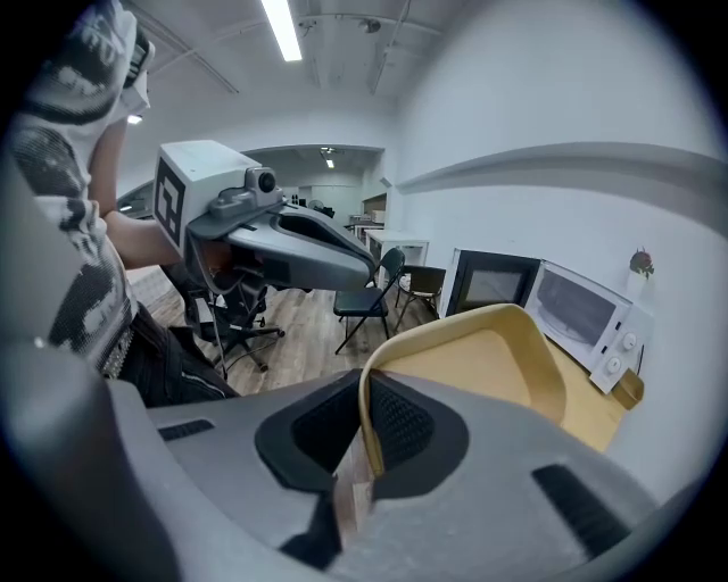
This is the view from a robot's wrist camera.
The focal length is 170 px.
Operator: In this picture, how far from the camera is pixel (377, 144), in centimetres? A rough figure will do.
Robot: Approximately 241 centimetres
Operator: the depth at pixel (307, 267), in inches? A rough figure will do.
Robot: Approximately 4 inches
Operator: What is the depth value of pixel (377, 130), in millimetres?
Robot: Approximately 2289 millimetres
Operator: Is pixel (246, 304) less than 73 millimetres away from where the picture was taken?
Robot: Nope
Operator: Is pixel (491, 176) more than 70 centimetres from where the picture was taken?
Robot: Yep
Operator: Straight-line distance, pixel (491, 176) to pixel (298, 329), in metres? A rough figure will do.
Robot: Approximately 2.04 metres
